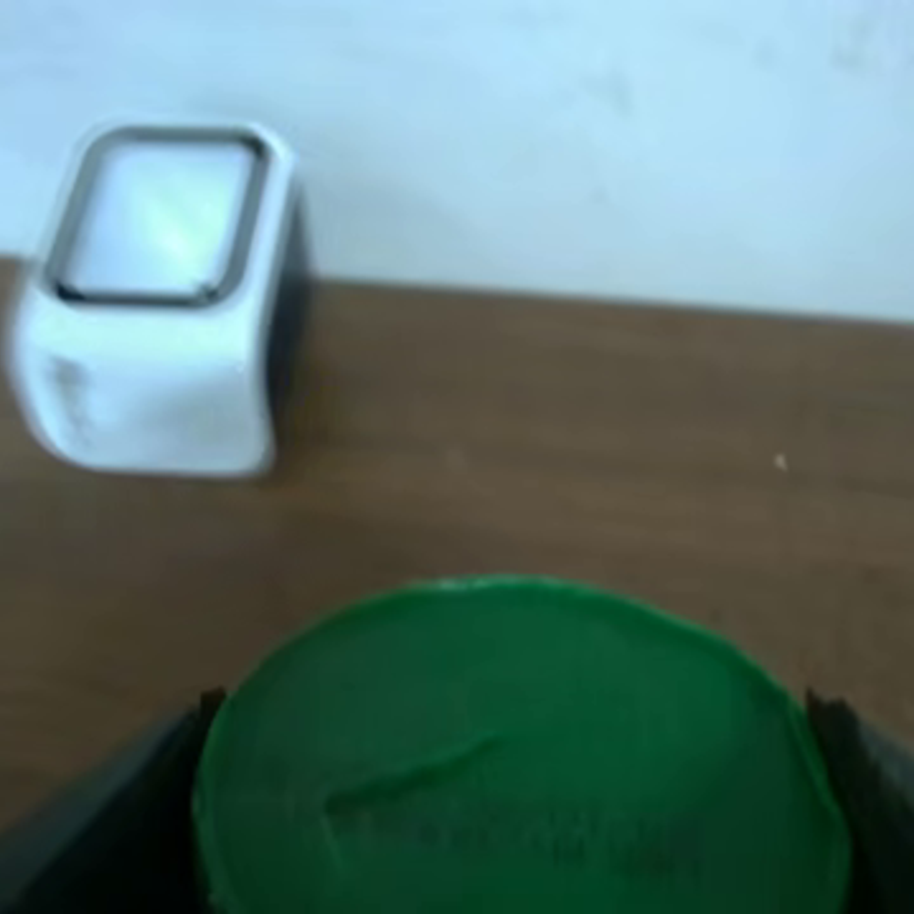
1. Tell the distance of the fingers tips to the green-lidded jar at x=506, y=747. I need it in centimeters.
around 1.5 cm
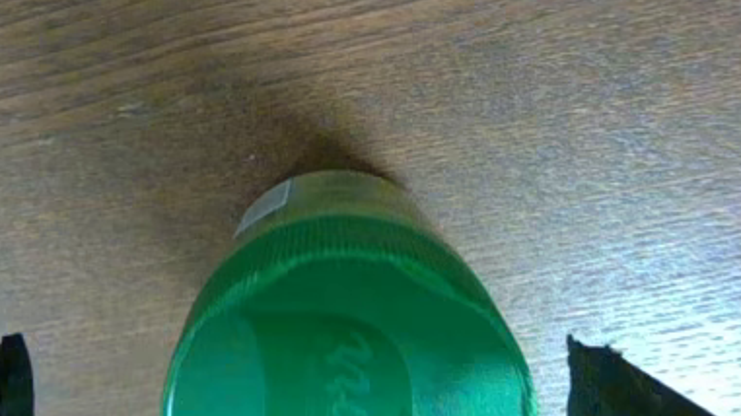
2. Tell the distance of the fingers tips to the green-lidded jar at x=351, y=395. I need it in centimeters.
around 1.7 cm
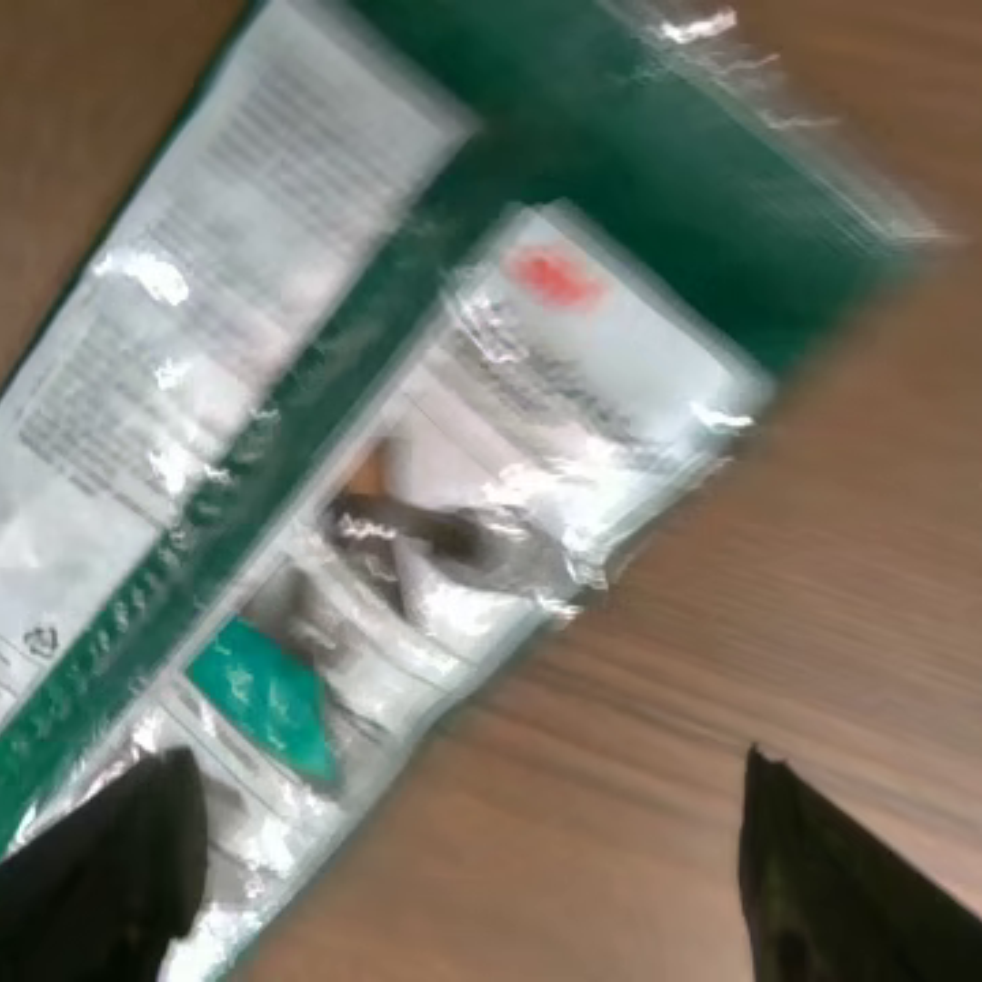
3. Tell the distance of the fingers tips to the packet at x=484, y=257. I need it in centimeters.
around 12.7 cm
